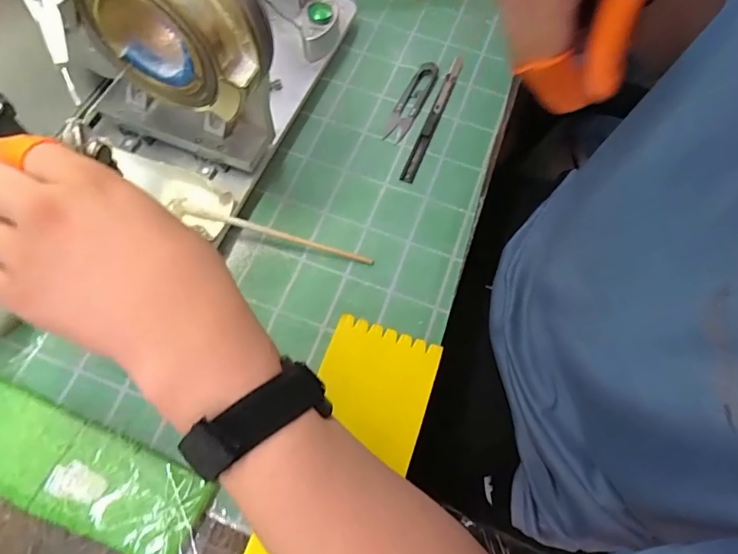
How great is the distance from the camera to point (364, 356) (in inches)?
13.19

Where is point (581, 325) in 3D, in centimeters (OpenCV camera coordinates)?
(15.2, 3.5, 33.0)

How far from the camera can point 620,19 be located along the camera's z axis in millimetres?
260

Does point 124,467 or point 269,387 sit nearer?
point 269,387

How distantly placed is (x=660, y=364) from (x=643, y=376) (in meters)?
0.015

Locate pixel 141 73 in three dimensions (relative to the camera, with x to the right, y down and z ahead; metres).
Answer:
(-0.146, -0.130, 0.295)

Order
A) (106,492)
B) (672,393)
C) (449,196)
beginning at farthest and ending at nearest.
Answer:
(449,196) → (106,492) → (672,393)

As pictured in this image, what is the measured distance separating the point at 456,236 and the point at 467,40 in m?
0.229

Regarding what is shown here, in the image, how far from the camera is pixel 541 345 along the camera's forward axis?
39.6 centimetres

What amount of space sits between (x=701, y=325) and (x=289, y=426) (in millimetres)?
211

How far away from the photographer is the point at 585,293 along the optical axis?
0.327 metres

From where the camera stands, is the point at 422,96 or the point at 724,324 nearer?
the point at 724,324

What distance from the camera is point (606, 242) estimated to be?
0.317 metres

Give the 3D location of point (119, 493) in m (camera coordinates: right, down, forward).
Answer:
(-0.159, 0.138, 0.294)

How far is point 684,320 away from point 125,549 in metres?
0.351

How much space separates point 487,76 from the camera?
465 millimetres

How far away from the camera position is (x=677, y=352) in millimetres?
248

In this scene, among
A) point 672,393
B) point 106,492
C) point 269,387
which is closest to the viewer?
point 269,387

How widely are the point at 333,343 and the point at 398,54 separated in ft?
1.021

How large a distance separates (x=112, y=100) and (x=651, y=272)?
416 millimetres

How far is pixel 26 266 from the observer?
21.3 centimetres

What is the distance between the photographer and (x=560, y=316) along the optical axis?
35.7cm

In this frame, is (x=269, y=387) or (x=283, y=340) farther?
(x=283, y=340)
